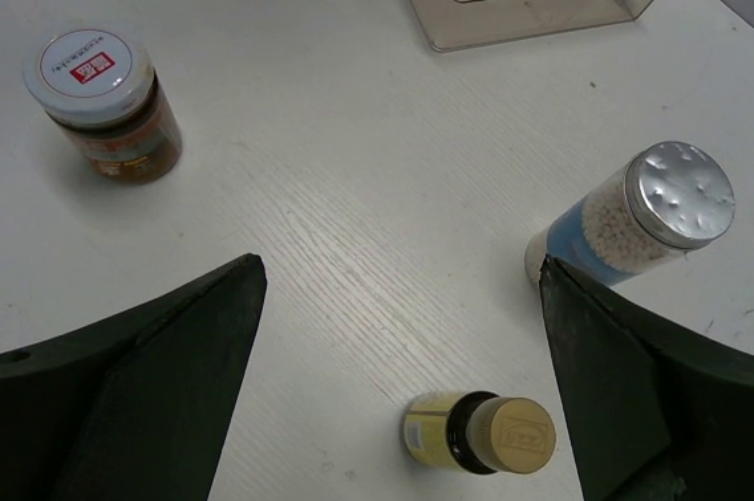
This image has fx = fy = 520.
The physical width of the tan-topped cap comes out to 3.6 centimeters.
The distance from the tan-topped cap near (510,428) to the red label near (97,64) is 27.9 centimeters.
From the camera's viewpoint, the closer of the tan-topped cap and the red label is the tan-topped cap.
